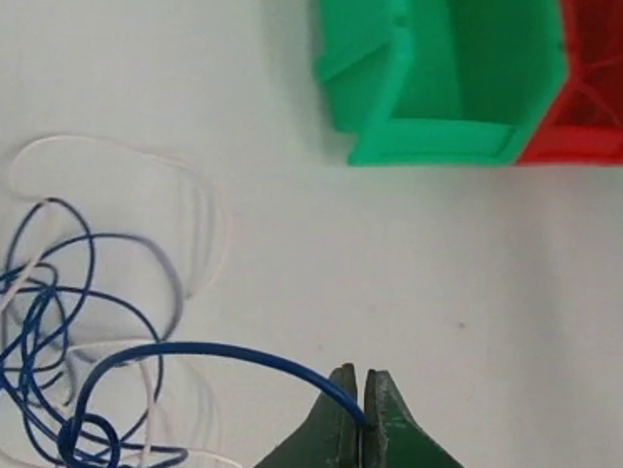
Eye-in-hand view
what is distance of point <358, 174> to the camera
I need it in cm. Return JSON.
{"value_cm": 38.1}

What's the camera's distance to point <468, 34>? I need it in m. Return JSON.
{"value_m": 0.420}

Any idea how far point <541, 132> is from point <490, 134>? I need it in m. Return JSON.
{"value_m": 0.037}

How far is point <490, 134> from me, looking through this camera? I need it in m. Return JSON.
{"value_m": 0.381}

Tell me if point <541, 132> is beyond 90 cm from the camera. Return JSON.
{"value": false}

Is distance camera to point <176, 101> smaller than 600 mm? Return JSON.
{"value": true}

